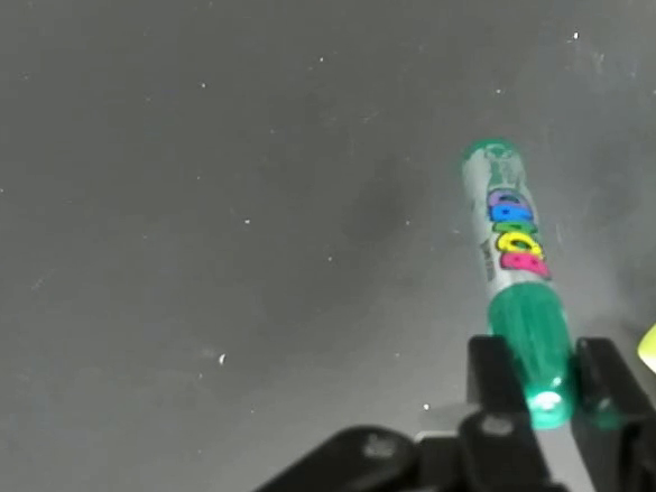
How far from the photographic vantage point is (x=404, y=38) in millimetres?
370

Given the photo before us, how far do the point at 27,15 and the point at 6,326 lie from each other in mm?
146

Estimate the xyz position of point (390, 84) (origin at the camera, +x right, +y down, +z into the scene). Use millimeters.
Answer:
(28, -72, 371)

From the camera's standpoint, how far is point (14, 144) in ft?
1.318

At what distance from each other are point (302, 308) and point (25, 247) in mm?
134

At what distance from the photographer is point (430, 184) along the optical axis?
0.365m

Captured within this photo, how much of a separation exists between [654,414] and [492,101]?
0.831 feet

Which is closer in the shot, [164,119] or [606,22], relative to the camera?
[606,22]

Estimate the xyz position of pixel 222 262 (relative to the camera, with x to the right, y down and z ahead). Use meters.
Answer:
(-0.048, 0.008, 0.381)

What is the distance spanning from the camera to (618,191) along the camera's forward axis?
1.149ft

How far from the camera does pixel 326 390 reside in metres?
0.370

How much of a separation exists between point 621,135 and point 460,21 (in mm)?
87

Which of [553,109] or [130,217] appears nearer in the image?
[553,109]

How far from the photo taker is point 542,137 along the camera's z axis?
1.172 feet

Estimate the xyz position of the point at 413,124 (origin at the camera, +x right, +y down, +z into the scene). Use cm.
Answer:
(3.8, -5.4, 36.8)

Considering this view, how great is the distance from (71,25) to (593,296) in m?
0.268

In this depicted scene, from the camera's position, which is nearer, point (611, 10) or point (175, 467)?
point (611, 10)

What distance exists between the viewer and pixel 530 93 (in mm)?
359

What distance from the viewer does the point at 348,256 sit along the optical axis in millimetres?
371

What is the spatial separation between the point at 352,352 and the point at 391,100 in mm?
114

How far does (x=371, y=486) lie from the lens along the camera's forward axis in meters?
0.109
